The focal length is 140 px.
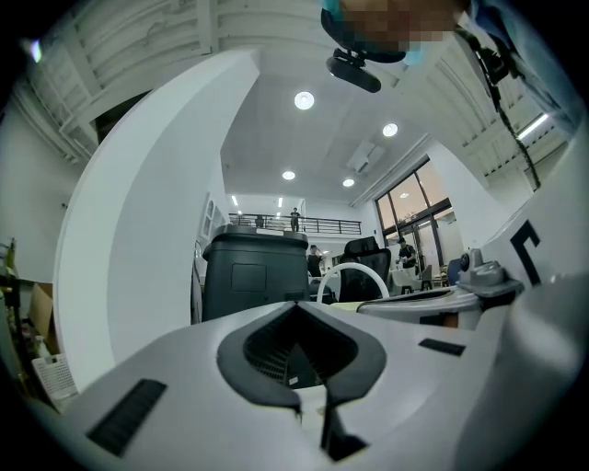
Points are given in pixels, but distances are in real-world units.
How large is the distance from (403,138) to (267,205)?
17.126ft

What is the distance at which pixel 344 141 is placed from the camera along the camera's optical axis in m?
3.45

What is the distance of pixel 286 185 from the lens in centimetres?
518.7

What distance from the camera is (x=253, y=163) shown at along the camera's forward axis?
4.21 metres

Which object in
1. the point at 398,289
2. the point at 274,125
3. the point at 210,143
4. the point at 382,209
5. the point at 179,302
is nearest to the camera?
the point at 179,302

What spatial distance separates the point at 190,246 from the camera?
0.914ft

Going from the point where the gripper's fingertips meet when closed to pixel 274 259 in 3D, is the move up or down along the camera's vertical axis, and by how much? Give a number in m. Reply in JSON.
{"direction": "down", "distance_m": 0.059}

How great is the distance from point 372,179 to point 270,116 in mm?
4132

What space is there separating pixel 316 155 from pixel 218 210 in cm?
342.6

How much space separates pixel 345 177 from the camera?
4.73m

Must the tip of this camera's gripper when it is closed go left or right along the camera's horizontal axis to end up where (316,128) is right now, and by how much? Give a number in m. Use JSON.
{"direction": "right", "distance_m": 0.593}

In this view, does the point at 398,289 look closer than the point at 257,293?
No

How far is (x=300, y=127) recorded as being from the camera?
313.9cm

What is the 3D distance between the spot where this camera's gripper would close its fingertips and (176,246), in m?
0.26

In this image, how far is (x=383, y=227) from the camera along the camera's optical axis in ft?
16.30

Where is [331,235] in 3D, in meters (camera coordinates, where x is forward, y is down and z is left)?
(5.346, -0.012, -1.501)

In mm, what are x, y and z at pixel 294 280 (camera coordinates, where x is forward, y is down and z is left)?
(641, 214, -6)

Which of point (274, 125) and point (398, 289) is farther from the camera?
point (274, 125)

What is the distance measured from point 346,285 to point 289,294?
27.72 inches

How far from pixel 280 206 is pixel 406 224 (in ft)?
15.32

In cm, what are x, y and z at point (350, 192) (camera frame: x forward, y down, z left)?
(546.8, -179.9, -237.9)

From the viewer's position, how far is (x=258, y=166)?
435.1 cm

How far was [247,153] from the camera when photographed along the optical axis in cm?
383.3

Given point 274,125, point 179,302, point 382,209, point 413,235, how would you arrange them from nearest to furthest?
1. point 179,302
2. point 274,125
3. point 413,235
4. point 382,209

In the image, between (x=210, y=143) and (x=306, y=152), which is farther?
(x=306, y=152)

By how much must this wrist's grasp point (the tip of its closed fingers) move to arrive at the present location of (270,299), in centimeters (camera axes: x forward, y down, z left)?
(45.6, 22.5, 11.0)

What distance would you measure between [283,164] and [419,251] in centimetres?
518.8
